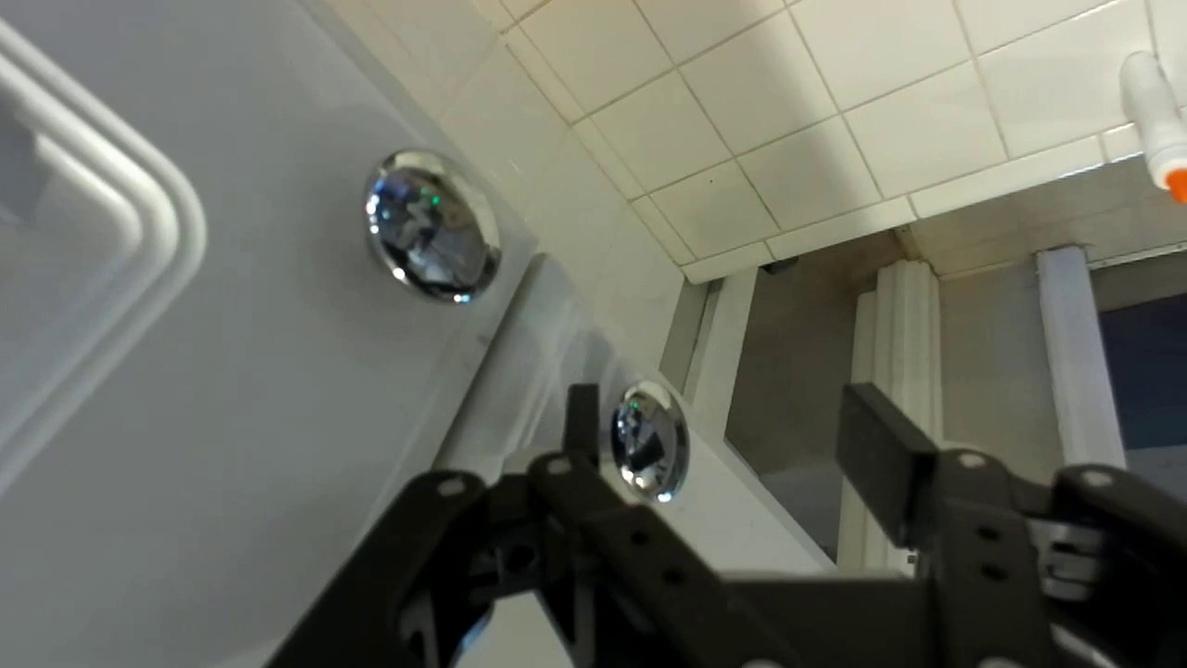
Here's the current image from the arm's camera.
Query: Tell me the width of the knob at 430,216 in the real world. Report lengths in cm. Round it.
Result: 3
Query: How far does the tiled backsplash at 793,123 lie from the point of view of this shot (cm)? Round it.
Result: 65
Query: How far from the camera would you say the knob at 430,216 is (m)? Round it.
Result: 0.14
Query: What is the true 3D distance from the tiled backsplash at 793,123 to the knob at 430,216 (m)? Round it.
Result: 0.59
